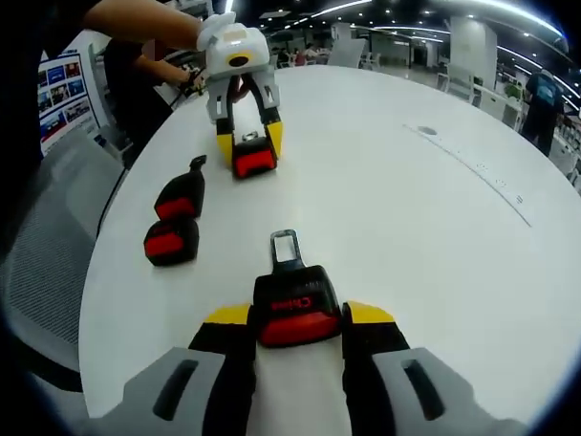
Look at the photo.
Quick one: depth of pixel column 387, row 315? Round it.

Around 0.08 m

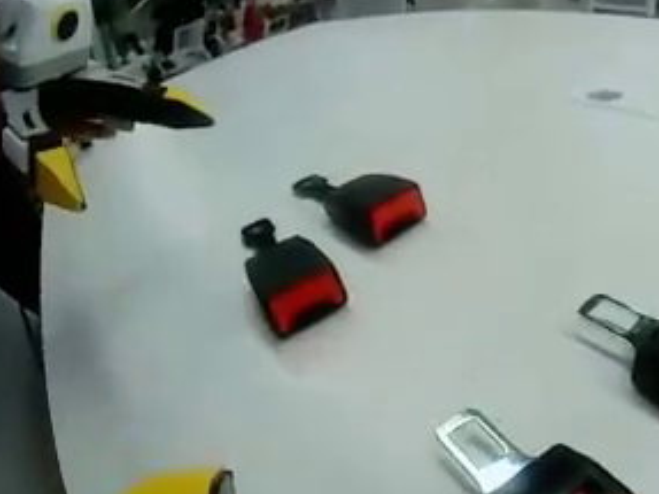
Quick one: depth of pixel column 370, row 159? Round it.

Around 0.51 m

